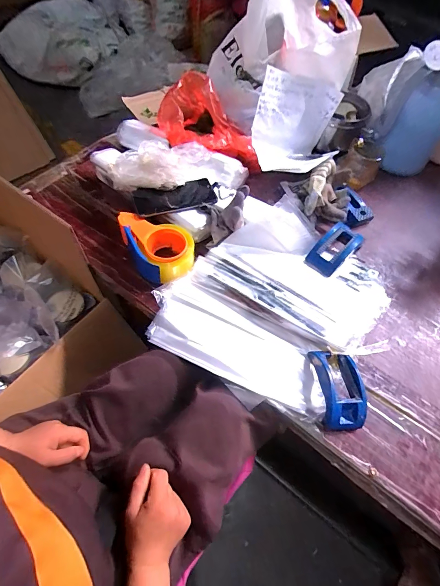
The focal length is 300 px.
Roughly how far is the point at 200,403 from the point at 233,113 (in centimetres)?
72.9

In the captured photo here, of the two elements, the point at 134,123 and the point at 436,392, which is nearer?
the point at 436,392

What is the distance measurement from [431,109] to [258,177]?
1.246ft

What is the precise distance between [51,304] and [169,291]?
13.03 inches

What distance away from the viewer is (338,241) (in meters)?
0.659

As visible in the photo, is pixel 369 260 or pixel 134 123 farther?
pixel 134 123

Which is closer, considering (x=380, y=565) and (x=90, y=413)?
(x=90, y=413)

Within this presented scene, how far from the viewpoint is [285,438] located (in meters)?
1.017

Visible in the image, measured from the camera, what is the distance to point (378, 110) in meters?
0.779

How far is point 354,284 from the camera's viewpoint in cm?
61.3

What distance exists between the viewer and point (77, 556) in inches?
9.07

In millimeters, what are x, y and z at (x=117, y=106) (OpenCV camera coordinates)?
(-786, -1413, 2433)

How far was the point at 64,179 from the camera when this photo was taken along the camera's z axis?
76.7 centimetres

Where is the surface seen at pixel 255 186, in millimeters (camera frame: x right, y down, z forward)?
(87, -262, 783)

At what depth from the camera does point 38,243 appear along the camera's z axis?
848 millimetres

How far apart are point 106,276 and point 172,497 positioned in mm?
423

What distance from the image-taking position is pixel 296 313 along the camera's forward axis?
1.751 feet

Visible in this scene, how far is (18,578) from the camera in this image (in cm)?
17.6

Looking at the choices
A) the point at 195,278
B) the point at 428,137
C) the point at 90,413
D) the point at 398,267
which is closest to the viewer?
the point at 90,413

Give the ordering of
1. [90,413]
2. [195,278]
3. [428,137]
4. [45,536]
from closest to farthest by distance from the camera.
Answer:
[45,536] → [90,413] → [195,278] → [428,137]

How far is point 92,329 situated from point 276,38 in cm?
81.4

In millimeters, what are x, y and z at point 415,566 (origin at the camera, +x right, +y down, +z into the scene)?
(543, 763, 805)

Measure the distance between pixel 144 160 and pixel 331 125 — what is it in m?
0.469
